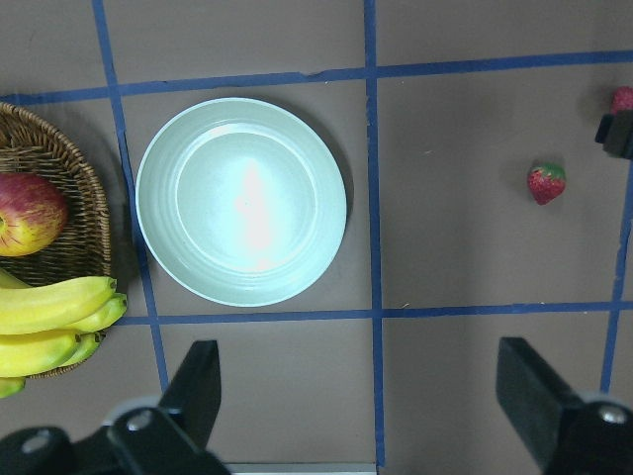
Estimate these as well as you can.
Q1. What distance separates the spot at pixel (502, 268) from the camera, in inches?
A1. About 18.1 inches.

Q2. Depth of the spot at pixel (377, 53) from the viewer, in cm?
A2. Roughly 40.9 centimeters from the viewpoint.

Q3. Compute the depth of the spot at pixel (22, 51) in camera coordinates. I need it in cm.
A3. About 42.5 centimeters from the camera.

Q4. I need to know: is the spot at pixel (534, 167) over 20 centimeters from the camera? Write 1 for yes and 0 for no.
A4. 1

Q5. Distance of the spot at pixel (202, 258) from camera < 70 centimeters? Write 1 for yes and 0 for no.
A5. 1

